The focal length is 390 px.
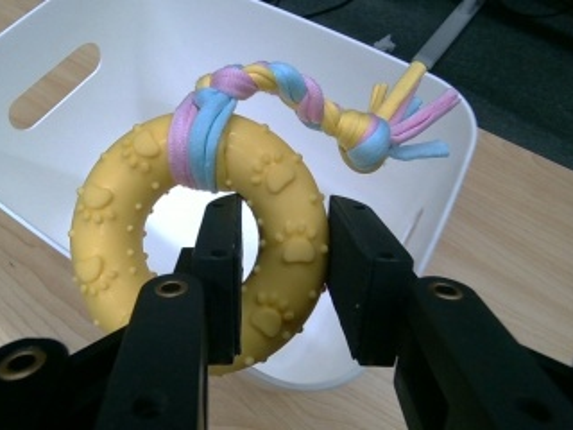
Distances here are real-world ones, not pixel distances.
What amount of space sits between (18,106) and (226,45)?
0.25 m

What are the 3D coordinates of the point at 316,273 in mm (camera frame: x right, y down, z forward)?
(7, 14, 94)

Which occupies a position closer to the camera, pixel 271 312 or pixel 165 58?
pixel 271 312

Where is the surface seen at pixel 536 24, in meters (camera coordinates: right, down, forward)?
(0.863, -0.663, 1.420)

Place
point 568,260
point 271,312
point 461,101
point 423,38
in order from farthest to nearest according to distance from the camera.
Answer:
1. point 423,38
2. point 568,260
3. point 461,101
4. point 271,312

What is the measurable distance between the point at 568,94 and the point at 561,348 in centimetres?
128.5

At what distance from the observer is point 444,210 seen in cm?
17.5

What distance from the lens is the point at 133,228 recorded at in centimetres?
9.6

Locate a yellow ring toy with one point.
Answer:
(287, 219)

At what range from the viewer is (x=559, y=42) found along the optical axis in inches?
54.61

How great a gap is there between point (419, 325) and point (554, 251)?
13.22 inches

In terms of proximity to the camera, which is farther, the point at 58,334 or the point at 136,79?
the point at 136,79

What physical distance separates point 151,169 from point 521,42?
162.9 centimetres

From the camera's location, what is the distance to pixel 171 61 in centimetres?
31.6

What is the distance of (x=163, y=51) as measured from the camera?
30.9 cm

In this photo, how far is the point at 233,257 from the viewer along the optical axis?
0.08 metres

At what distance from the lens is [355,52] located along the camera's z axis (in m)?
0.23

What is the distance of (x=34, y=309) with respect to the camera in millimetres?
286
